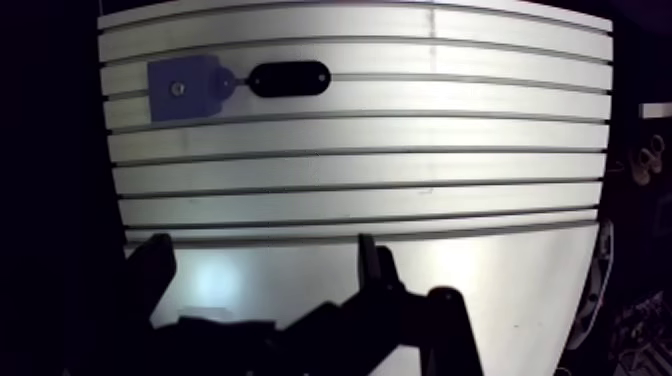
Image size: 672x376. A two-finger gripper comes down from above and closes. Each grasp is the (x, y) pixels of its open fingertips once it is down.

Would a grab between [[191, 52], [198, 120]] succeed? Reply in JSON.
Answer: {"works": true}

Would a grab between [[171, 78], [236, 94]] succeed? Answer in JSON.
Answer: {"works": false, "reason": "finger_hits_object"}

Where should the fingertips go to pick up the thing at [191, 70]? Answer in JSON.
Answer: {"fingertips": [[191, 50], [195, 121]]}

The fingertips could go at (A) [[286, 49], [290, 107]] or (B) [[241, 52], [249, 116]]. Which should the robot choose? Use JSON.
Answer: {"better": "A", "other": "slips"}

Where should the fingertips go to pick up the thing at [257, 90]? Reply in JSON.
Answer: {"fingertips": [[287, 53], [290, 103]]}

